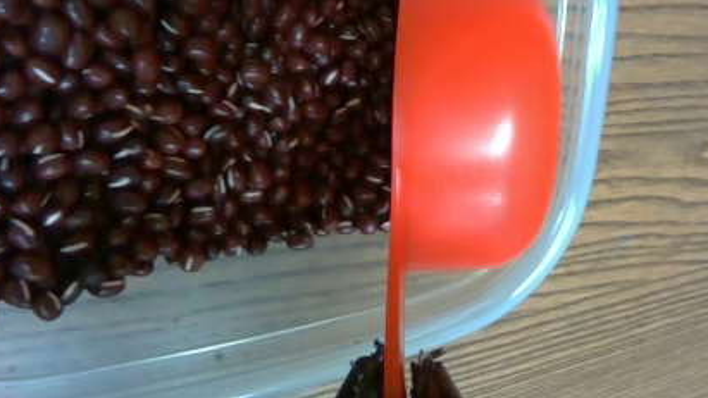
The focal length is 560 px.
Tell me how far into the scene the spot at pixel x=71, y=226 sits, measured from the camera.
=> In this image, the depth of the spot at pixel x=71, y=226 is roughly 5.1 in.
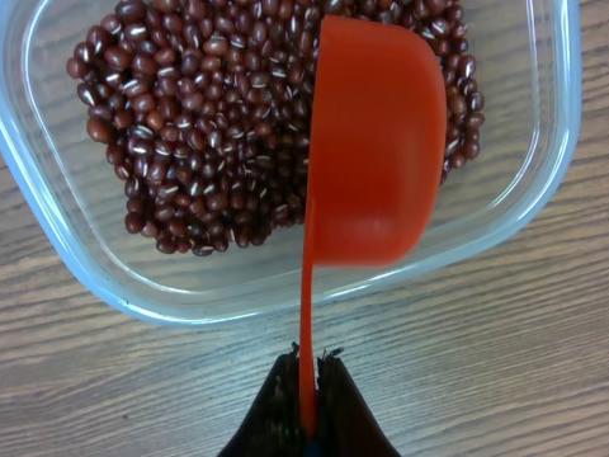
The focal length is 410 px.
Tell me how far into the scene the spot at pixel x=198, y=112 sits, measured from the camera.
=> In this image, the depth of the spot at pixel x=198, y=112 is roughly 5.9 in.
